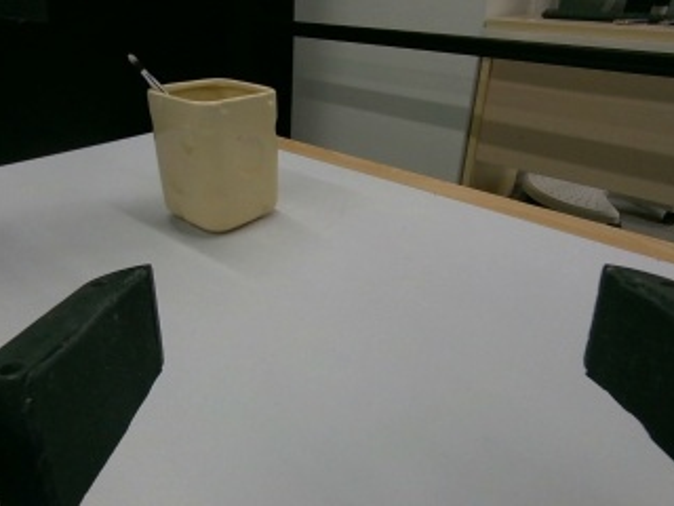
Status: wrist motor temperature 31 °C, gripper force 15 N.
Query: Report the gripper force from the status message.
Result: 15 N
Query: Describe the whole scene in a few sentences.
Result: A pale yellow, square-shaped cup with rounded corners stands on a white tabletop with a light wood edge, and a thin stick-like item pokes out of it. Two dark gripper fingers reach in from the left and right sides. Behind the table are a dark area, pale grey and tan panels, and part of a light-coloured seat.
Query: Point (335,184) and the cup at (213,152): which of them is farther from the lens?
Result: point (335,184)
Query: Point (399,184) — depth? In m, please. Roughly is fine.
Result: around 0.50 meters
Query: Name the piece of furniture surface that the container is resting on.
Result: The white tabletop
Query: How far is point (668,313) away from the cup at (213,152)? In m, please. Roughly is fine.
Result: around 0.32 meters
